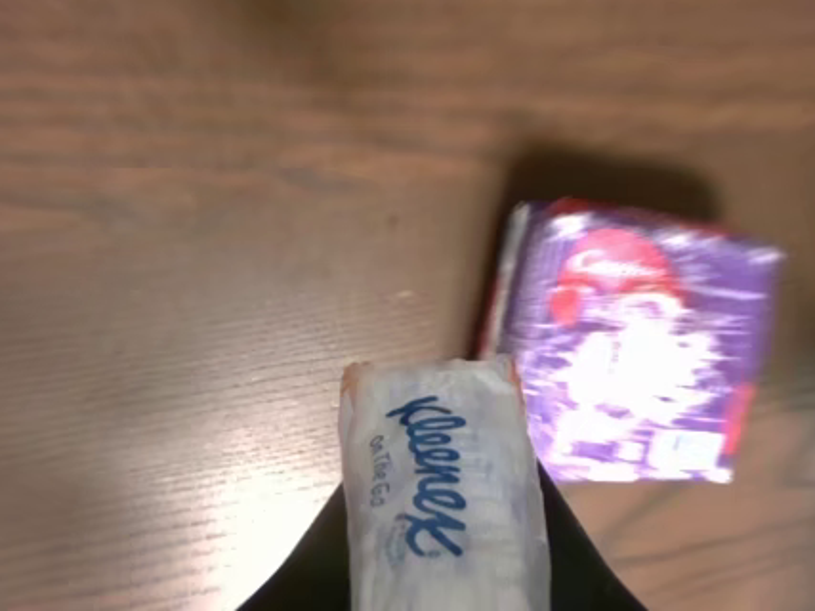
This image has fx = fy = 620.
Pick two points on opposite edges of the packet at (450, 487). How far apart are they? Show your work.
Physical span ≈ 2.5 cm
Endpoints: (347, 493), (539, 483)
Span in the image = √((539 − 347)² + (493 − 483)²) = 192 px
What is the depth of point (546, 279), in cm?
25.1
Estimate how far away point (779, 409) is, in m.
0.373
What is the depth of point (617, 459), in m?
0.274
